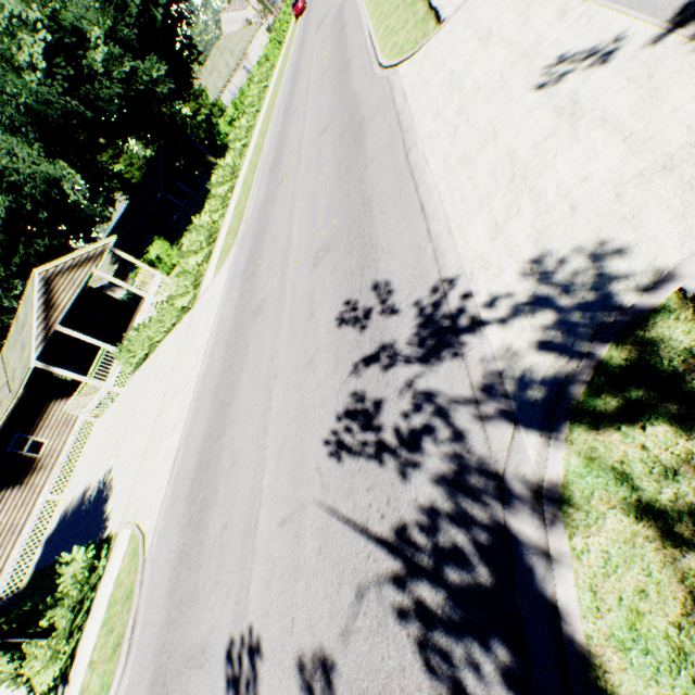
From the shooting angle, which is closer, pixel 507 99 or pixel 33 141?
pixel 507 99

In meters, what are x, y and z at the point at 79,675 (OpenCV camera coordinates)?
(-6.36, 7.81, 8.26)

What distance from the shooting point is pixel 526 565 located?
9.81ft

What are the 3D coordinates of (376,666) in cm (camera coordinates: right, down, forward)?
(29, 325, 355)

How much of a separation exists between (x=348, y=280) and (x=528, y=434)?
15.9 ft

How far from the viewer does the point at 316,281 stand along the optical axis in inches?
331

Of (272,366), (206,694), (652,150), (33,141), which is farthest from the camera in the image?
(33,141)

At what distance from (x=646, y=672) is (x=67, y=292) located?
2714 centimetres

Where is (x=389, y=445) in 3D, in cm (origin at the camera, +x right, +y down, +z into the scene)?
(56, 131, 463)

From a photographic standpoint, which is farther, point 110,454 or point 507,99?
point 110,454

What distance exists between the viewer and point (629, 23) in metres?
4.80

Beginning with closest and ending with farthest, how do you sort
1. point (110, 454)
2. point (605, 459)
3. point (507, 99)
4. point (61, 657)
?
point (605, 459), point (507, 99), point (61, 657), point (110, 454)

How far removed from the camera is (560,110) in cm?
496

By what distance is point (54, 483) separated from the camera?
2050cm

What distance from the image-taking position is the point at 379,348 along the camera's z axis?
5.64 metres

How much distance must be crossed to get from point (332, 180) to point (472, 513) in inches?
392

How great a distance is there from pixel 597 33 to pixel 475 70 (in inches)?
99.4

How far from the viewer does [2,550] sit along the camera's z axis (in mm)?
17812

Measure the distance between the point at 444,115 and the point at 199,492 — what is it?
991 centimetres

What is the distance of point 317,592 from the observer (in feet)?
14.6

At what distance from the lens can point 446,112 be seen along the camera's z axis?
23.9 feet

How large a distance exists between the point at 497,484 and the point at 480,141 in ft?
18.3

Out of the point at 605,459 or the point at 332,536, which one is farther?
the point at 332,536
